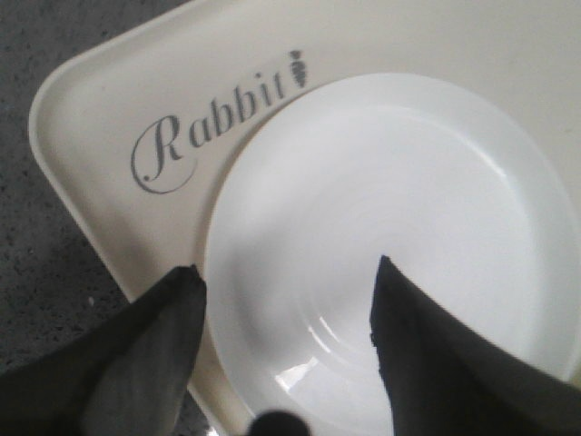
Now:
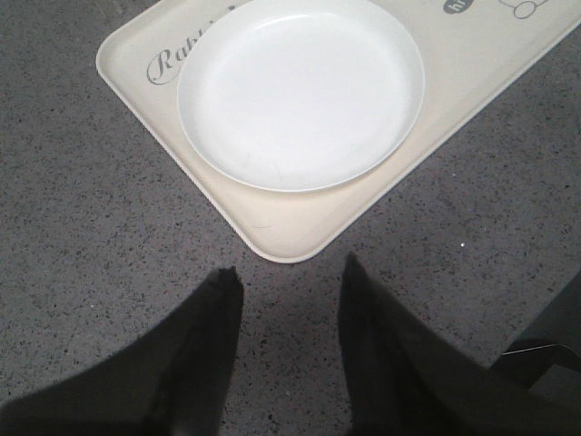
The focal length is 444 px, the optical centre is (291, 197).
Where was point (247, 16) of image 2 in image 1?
[335, 103]
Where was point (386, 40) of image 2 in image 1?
[533, 203]
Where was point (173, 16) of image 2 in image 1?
[189, 43]
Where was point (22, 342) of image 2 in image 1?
out of view
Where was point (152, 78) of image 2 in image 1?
[142, 177]
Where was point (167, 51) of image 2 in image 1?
[173, 119]
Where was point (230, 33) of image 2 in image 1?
[303, 129]
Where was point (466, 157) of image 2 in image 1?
out of view
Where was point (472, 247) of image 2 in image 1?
out of view
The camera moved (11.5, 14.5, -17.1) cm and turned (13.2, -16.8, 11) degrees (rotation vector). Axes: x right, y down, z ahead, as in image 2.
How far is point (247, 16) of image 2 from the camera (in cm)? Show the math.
Same point in image 1: (335, 103)
Lens distortion: small
Corrected for the turn = (335, 103) rotated by (-13.2, 16.8, -11) degrees = (461, 184)
Shift in x = 461 - 247 = 214 px
Pixels from centre = 461 - 291 = 170 px
Depth = (focal length × move right - pixels from centre × move ahead) / shift = (444 × 11.5 - 170 × (-17.1)) / 214 = (5106 - (-2907)) / 214 = 8013 / 214 = 37.4 cm
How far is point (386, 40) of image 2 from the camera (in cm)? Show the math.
Same point in image 1: (533, 203)
Lens distortion: small
Corrected for the turn = (533, 203) rotated by (-13.2, 16.8, -11) degrees = (755, 247)
Shift in x = 755 - 386 = 369 px
Pixels from centre = 755 - 291 = 464 px
Depth = (focal length × move right - pixels from centre × move ahead) / shift = (444 × 11.5 - 464 × (-17.1)) / 369 = (5106 - (-7934.4)) / 369 = 13040.4 / 369 = 35.3 cm
